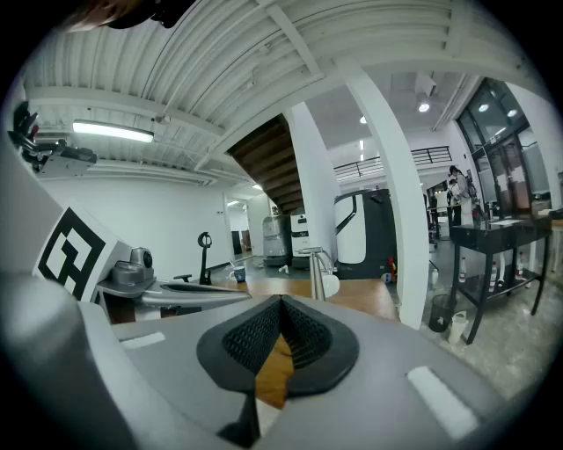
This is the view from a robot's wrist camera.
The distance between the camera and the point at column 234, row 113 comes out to 1.47 metres.
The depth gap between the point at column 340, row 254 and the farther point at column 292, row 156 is 0.68 metres.
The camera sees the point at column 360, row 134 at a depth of 4.06 metres.
